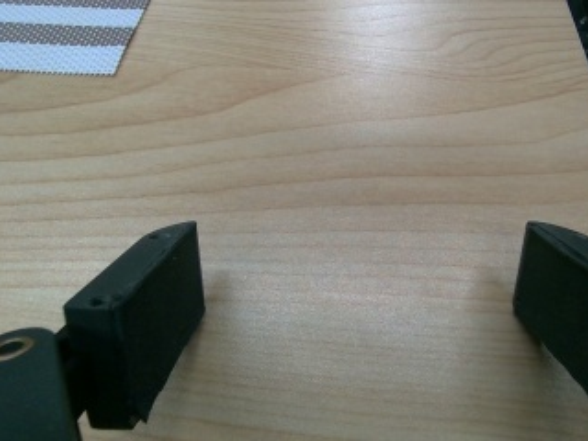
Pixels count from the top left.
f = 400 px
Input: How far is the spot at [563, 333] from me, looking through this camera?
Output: Roughly 7.1cm.
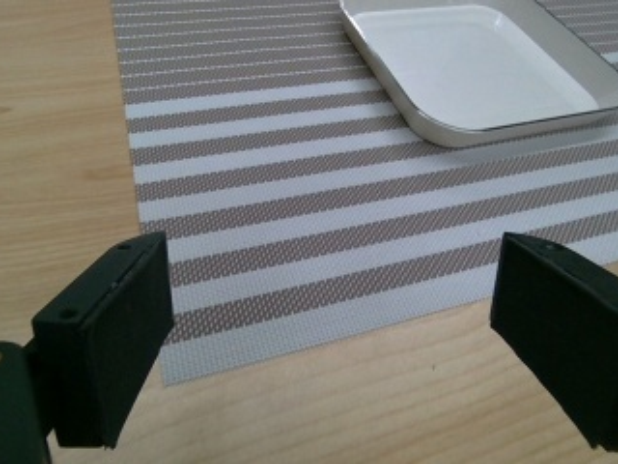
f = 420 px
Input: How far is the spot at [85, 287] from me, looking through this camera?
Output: Roughly 7.2cm.
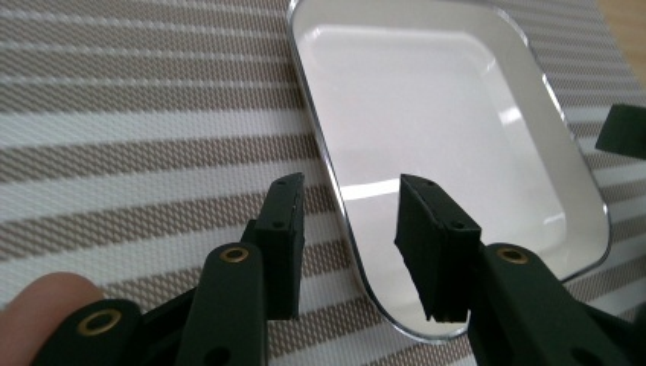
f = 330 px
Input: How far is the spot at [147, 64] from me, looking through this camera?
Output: Roughly 12.2cm.
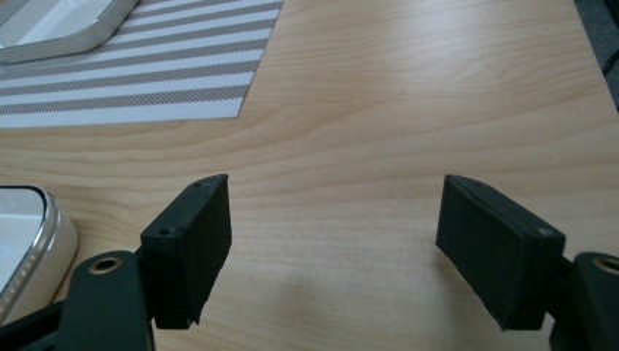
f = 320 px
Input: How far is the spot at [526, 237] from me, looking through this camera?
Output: Roughly 6.3cm.
